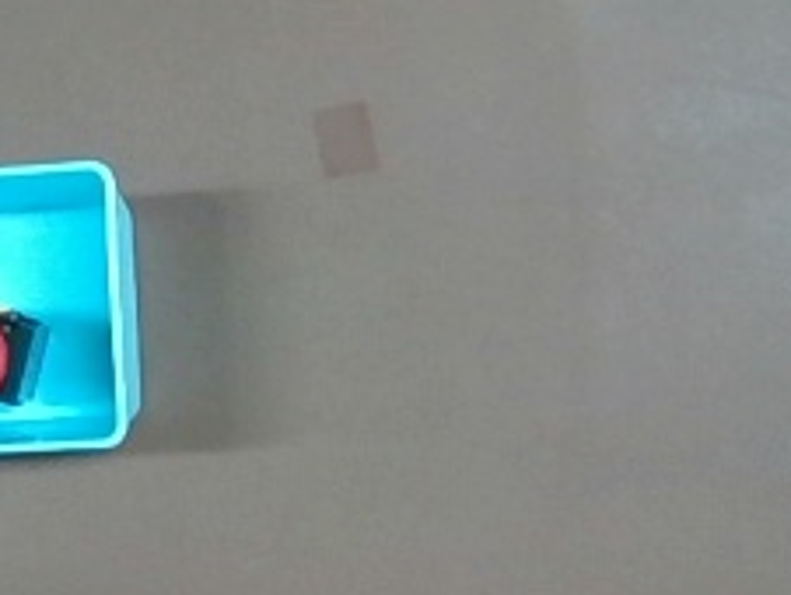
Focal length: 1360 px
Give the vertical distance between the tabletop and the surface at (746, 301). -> It's 0.0 in up.
